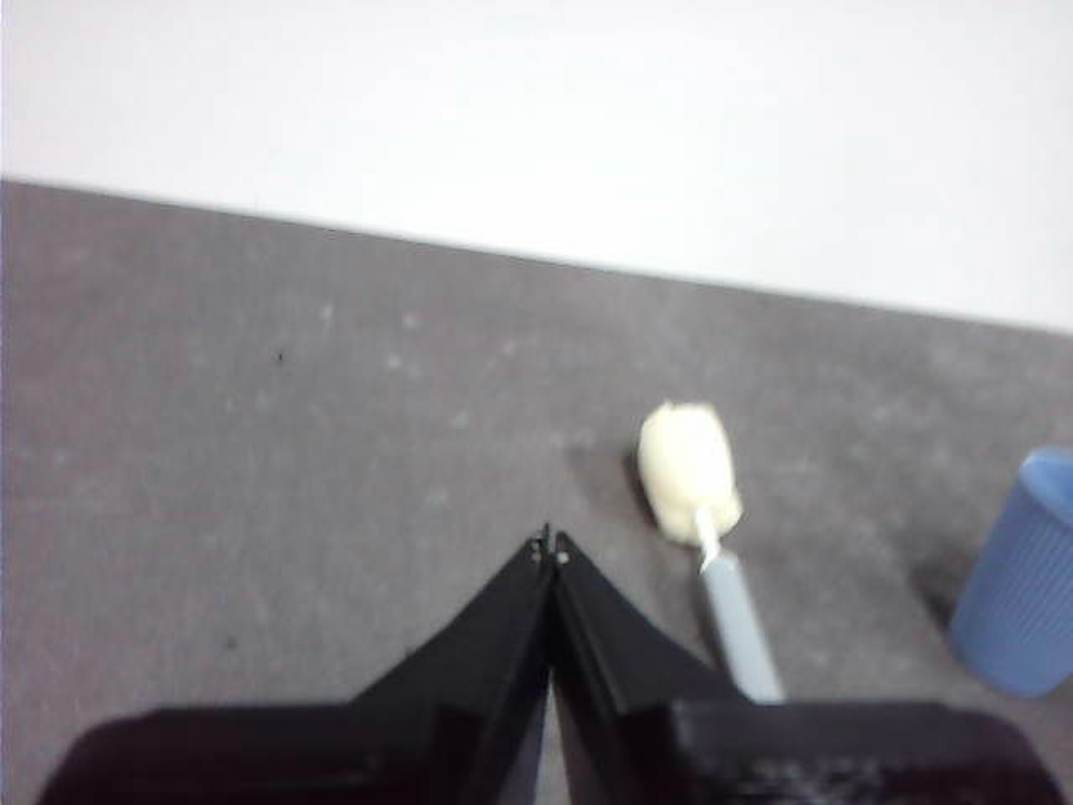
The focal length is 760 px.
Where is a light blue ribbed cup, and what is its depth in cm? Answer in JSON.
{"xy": [1011, 628], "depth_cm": 39.1}
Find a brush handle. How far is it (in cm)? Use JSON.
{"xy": [725, 582], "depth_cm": 38.7}
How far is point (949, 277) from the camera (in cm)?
95.9
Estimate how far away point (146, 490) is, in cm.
38.1
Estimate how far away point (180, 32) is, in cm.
64.2
